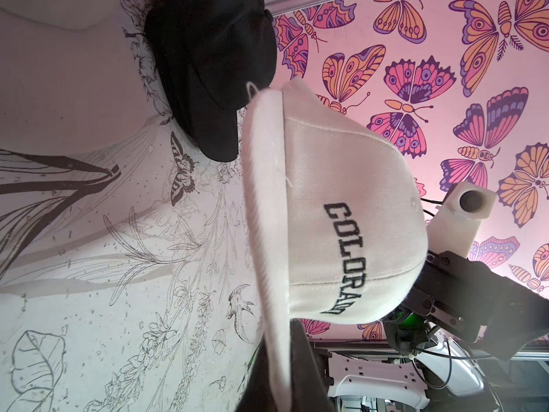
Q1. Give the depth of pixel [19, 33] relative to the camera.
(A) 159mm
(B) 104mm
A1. A

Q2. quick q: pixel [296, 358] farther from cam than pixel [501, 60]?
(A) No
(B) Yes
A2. A

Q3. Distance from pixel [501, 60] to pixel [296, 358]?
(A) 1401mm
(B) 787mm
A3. B

